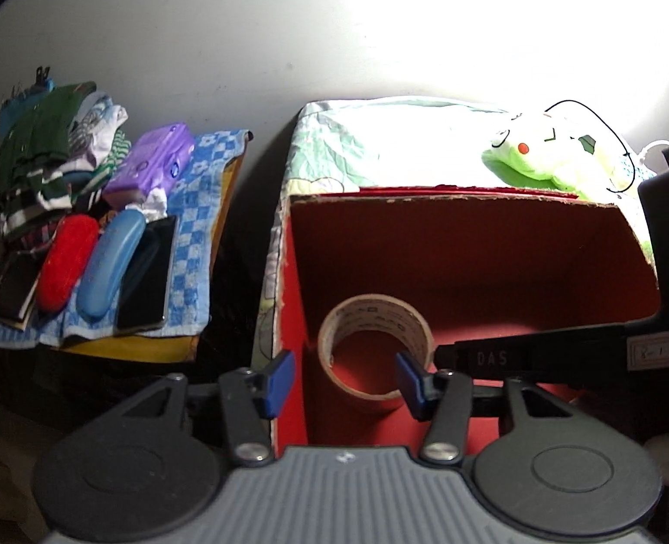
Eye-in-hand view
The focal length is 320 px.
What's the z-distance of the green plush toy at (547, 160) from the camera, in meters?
0.355
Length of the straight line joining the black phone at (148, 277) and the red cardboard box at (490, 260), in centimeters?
38.1
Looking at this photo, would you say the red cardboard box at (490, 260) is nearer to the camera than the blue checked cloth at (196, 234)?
yes
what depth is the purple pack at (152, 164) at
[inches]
15.6
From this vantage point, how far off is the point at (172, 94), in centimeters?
51.8
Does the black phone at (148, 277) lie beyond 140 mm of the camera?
yes
